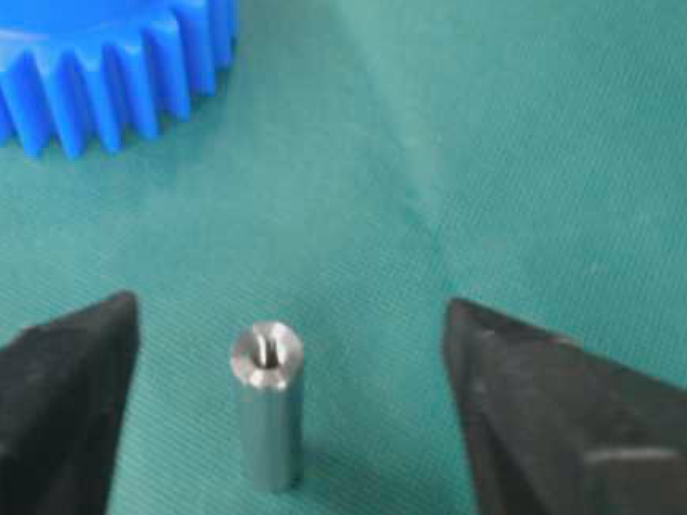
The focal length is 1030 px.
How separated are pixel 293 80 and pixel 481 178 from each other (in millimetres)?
53

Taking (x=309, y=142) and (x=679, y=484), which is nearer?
(x=679, y=484)

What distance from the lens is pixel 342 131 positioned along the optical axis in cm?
25.0

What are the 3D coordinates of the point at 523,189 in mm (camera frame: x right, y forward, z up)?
(42, 242, 16)

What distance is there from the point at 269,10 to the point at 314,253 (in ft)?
0.246

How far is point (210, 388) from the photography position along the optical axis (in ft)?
0.700

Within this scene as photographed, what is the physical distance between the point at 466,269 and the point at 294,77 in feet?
0.221

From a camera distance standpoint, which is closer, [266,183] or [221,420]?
[221,420]

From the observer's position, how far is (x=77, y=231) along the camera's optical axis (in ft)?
0.761

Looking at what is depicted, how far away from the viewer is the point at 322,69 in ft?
0.852

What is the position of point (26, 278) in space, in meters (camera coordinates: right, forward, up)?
(-0.070, 0.225, -0.005)

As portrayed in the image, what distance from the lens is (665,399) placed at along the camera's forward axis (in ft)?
0.361

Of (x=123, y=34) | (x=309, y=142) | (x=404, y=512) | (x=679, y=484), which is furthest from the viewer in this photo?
(x=309, y=142)

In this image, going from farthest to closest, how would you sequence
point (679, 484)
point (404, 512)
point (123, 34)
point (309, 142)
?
1. point (309, 142)
2. point (123, 34)
3. point (404, 512)
4. point (679, 484)

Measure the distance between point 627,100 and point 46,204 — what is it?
0.142m

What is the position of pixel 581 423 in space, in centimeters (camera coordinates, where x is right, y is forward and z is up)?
(2.4, 10.6, -1.7)

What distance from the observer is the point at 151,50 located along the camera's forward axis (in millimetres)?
231

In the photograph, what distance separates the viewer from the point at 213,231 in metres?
0.233

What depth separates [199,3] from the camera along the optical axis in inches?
8.97

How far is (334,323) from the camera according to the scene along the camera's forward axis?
222 mm

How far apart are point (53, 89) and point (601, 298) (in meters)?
0.127

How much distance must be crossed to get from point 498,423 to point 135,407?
0.099 metres

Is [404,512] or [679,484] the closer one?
[679,484]
